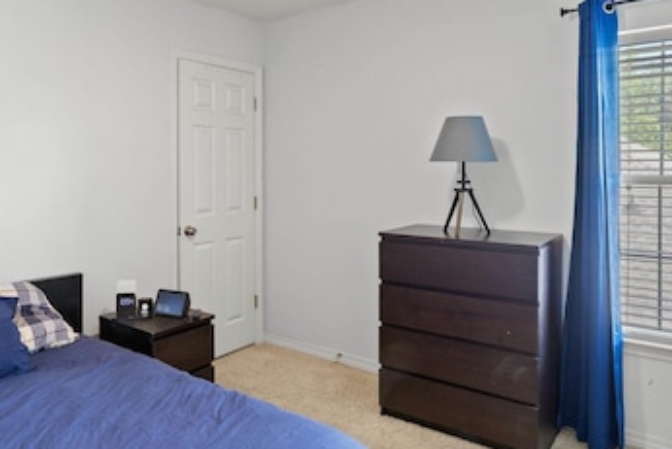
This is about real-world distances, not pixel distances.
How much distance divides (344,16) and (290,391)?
243 cm

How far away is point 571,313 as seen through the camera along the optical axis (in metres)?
2.92

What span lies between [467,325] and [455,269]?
0.90ft

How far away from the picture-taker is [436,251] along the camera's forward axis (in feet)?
9.51

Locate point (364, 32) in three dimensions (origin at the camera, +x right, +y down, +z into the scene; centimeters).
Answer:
(18, -127, 365)

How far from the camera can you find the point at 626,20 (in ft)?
9.03

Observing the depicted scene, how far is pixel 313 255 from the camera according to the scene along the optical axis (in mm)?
4083

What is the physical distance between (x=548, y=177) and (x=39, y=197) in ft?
8.77

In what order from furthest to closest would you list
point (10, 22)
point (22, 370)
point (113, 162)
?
point (113, 162)
point (10, 22)
point (22, 370)

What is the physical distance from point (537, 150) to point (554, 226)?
41cm

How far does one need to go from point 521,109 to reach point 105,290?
2546 millimetres

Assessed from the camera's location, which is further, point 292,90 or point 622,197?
point 292,90

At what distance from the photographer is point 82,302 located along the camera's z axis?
3.04 meters

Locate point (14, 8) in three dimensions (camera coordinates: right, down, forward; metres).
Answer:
(-1.62, -1.09, 2.66)

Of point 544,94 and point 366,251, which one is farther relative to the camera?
point 366,251

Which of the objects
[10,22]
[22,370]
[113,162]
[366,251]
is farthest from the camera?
[366,251]

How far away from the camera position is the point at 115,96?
3.18 metres

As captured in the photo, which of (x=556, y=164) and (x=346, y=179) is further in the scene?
(x=346, y=179)

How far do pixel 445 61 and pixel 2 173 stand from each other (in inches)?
98.4

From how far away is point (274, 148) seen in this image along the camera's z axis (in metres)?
4.20

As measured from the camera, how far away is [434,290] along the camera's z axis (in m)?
2.93

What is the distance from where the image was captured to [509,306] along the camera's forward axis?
273cm

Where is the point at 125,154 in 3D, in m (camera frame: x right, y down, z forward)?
(-1.26, -0.42, 3.27)
